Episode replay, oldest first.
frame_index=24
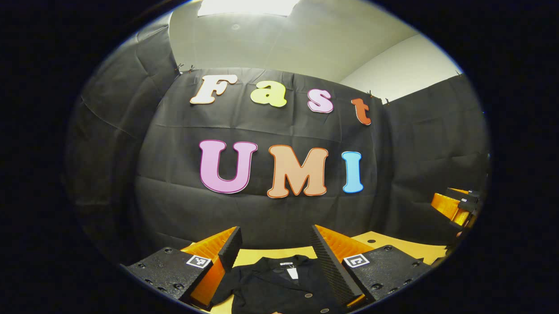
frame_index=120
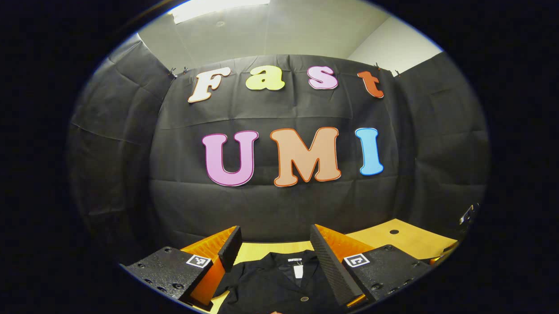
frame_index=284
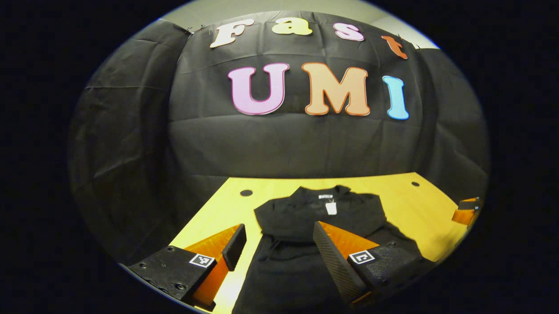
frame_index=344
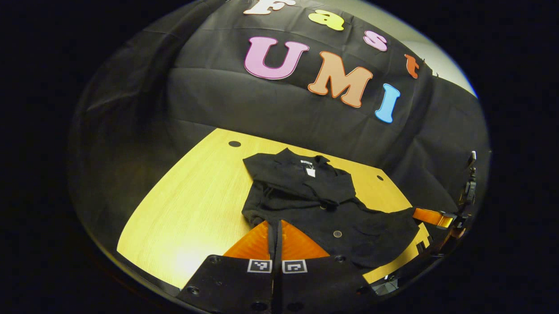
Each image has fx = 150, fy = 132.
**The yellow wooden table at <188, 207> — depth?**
~24.1cm.

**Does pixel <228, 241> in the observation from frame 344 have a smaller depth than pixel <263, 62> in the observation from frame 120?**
Yep.

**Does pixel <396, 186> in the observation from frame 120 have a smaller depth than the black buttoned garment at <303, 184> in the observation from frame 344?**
Nope.

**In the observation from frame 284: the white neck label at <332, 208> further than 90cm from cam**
Nope.

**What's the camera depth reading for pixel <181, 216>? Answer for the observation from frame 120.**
~59.0cm.

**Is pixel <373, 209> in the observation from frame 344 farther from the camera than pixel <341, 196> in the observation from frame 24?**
Nope.

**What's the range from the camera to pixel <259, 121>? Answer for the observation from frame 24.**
~75.6cm.

